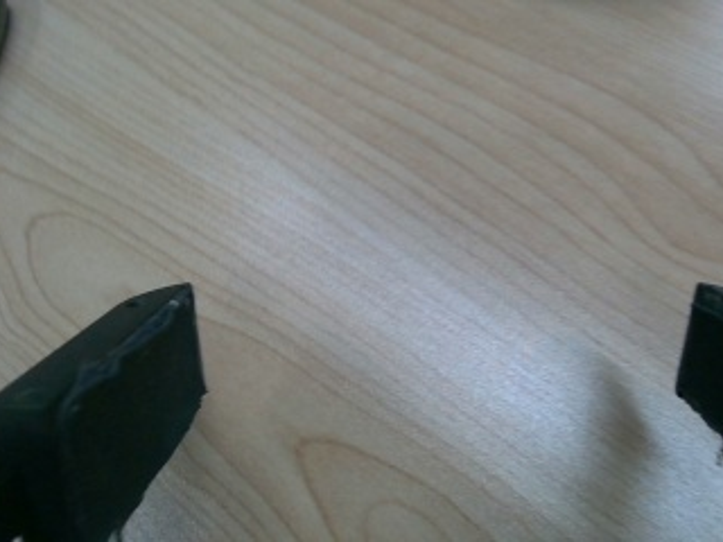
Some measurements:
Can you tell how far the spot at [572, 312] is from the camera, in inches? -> The depth is 4.6 in.
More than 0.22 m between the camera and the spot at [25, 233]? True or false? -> false
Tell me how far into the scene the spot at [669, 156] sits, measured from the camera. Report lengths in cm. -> Around 13.2 cm.
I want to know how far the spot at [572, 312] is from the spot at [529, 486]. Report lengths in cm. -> My estimate is 4.1 cm.
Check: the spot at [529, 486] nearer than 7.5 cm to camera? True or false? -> false
